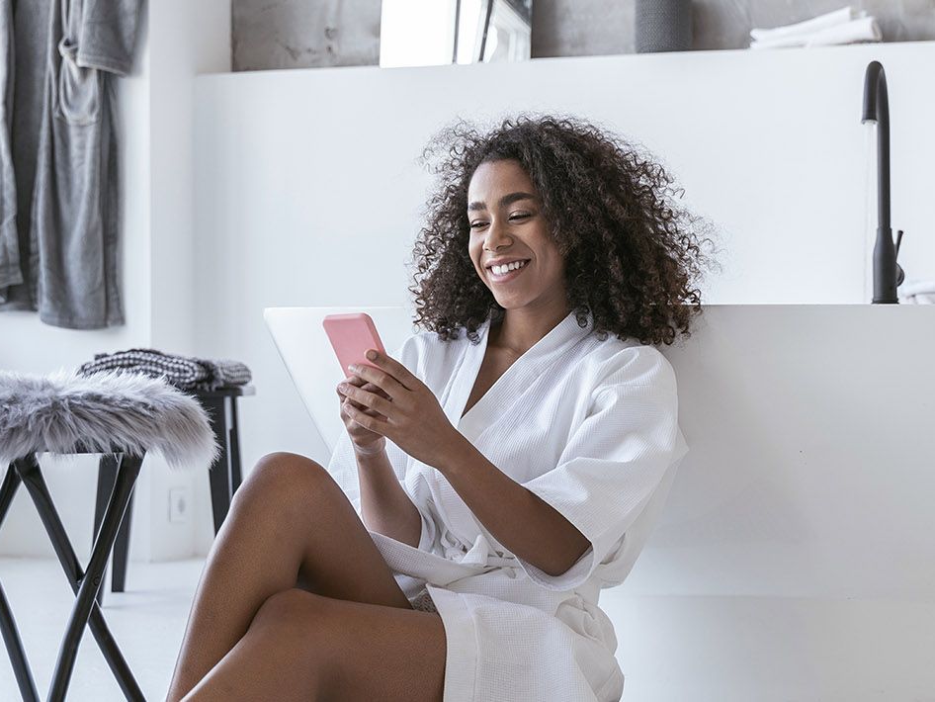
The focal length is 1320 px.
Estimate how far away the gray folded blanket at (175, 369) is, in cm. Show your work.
Edge pixels: (90, 359), (250, 383)
Physical size ≈ 32.8 cm
Apparent size = √((250 - 90)² + (383 - 359)²) = 162 px
Distance = focal length × physical size / apparent size = 1320 × 32.8 / 162 = 267.3 cm
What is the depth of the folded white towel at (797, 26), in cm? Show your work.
Edge pixels: (751, 38), (855, 13)
Physical size ≈ 25.7 cm
Apparent size = √((855 - 751)² + (38 - 13)²) = 107 px
Distance = focal length × physical size / apparent size = 1320 × 25.7 / 107 = 317.0 cm
